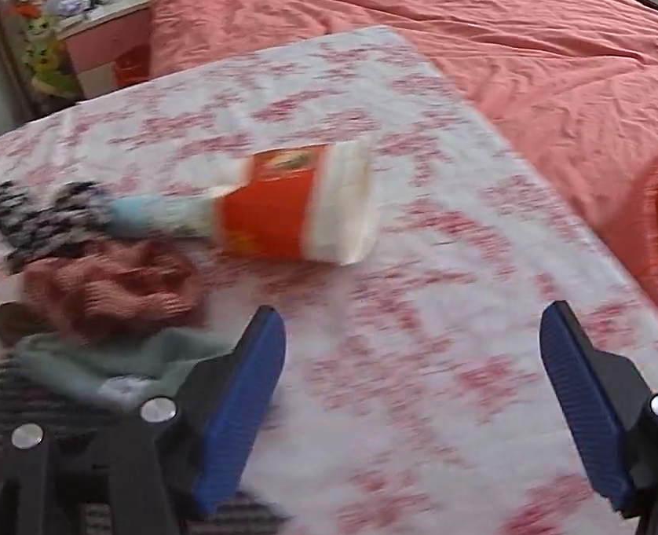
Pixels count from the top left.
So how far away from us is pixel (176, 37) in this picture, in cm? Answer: Roughly 120.6 centimeters.
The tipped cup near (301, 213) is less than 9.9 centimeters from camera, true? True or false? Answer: False.
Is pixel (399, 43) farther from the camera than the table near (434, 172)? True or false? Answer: True.
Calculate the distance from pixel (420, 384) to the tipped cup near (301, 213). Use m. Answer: It's about 0.094 meters.
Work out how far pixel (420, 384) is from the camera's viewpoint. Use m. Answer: Looks like 0.198 meters.
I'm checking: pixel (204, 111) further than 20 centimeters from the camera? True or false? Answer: True.
